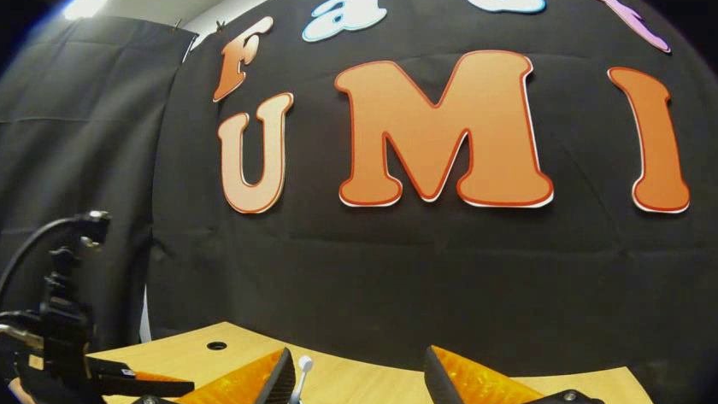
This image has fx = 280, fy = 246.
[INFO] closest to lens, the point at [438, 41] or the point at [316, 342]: the point at [438, 41]
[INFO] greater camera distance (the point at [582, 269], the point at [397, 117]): the point at [397, 117]
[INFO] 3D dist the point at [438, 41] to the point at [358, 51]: 16.1 centimeters
